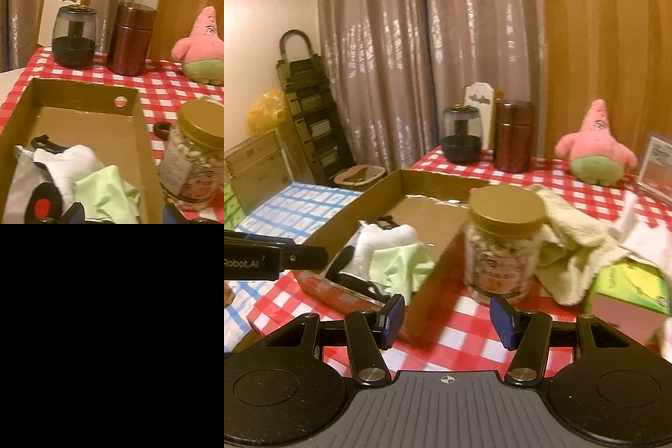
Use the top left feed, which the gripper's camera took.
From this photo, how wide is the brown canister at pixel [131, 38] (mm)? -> Side to side, the width of the brown canister at pixel [131, 38] is about 104 millimetres.
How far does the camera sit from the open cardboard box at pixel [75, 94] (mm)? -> The camera sees the open cardboard box at pixel [75, 94] at a depth of 505 millimetres.
